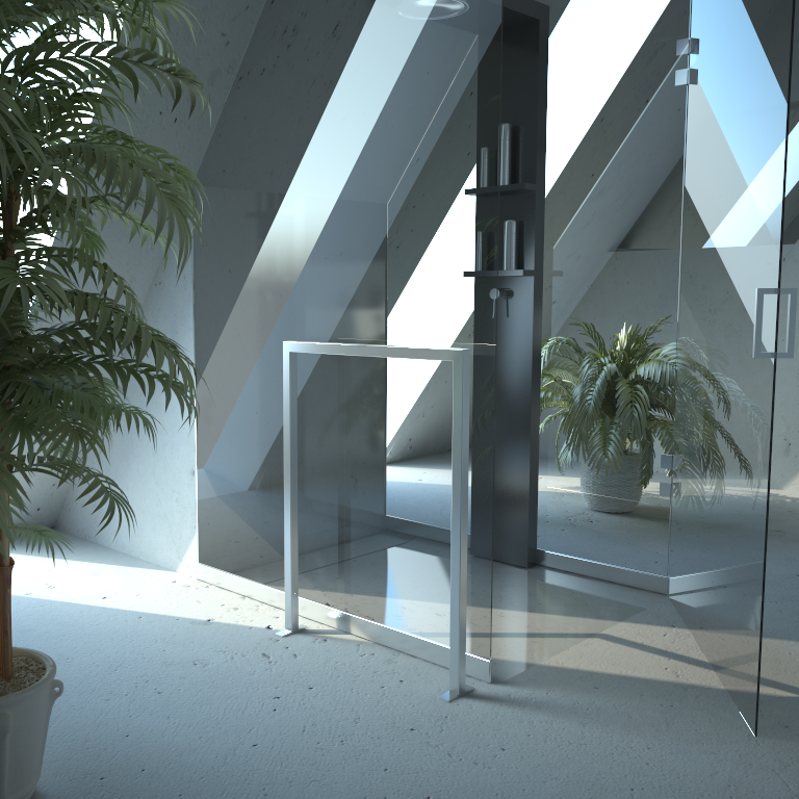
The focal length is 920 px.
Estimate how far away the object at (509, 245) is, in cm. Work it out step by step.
Endpoints: (510, 219), (509, 270)
Actual size ~ 18.0 cm
Size in the image = sqrt((510 - 509)**2 + (270 - 219)**2) = 51 px
Distance from the camera = focal length * actual size / size in the image = 920 * 18.0 / 51 = 324.7 cm
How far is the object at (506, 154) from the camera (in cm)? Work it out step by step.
Endpoints: (505, 122), (504, 185)
Actual size ~ 22.1 cm
Size in the image = sqrt((505 - 504)**2 + (185 - 122)**2) = 63 px
Distance from the camera = focal length * actual size / size in the image = 920 * 22.1 / 63 = 322.7 cm
